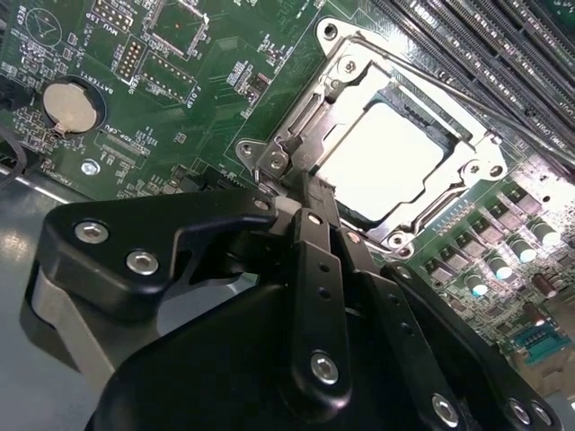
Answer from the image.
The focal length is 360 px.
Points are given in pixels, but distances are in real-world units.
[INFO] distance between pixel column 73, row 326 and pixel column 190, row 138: 9.9 cm
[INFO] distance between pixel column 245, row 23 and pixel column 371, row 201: 8.8 cm
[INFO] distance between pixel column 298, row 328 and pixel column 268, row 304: 1.4 cm
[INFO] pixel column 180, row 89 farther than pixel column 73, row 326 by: 7.2 cm
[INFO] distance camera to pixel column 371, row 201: 15.9 cm
